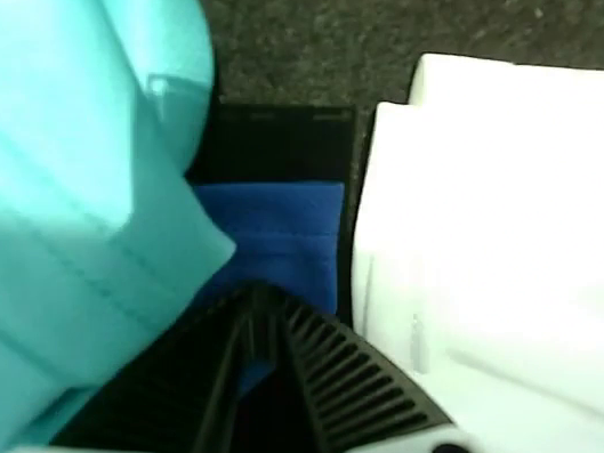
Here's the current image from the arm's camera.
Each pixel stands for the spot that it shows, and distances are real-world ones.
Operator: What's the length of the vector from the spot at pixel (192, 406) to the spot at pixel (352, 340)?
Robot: about 0.034 m
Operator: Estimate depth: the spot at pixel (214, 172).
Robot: about 0.137 m
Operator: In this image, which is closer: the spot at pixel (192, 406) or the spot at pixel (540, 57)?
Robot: the spot at pixel (192, 406)
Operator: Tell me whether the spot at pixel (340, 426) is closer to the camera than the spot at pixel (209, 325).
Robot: yes
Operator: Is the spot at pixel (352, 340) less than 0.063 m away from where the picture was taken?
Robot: no
